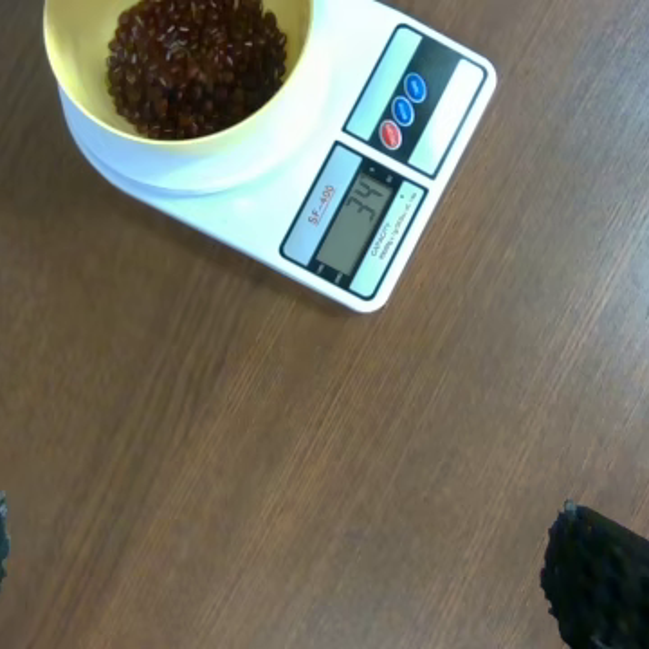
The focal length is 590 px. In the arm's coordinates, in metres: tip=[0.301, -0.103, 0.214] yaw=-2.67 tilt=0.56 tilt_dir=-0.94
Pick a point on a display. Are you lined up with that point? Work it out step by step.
Display: pixel (363, 208)
Where the gripper would land: (324, 429)
Offset right in the image ≈ 0.021 m
Offset up in the image ≈ 0.116 m
Image right, in the arm's axes = (cos(yaw), sin(yaw)) = (cos(-2.67), sin(-2.67)) = (-0.891, -0.454)
Image up, in the arm's axes = (-sin(yaw), cos(yaw)) = (0.454, -0.891)
Move = offset right · image right + offset up · image up = 0.021 · (-0.891, -0.454) + 0.116 · (0.454, -0.891) = (0.034, -0.113) m
Goal = tip + move = (0.301, -0.103) + (0.034, -0.113) = (0.335, -0.216) m
Distance to move = √(0.034² + (-0.113)²) = 0.118 m
Lined up (within 0.02 m)? 0.118 ≥ 0.02, so no
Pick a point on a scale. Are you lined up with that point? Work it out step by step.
Scale: pixel (318, 195)
Where the gripper would land: (324, 429)
Offset right in the image ≈ -0.003 m
Offset up in the image ≈ 0.123 m
Image right, in the arm's axes = (cos(yaw), sin(yaw)) = (cos(-2.67), sin(-2.67)) = (-0.891, -0.454)
Image up, in the arm's axes = (-sin(yaw), cos(yaw)) = (0.454, -0.891)
Move = offset right · image right + offset up · image up = -0.003 · (-0.891, -0.454) + 0.123 · (0.454, -0.891) = (0.059, -0.108) m
Goal = tip + move = (0.301, -0.103) + (0.059, -0.108) = (0.360, -0.211) m
Distance to move = √(0.059² + (-0.108)²) = 0.123 m
Lined up (within 0.02 m)? 0.123 ≥ 0.02, so no
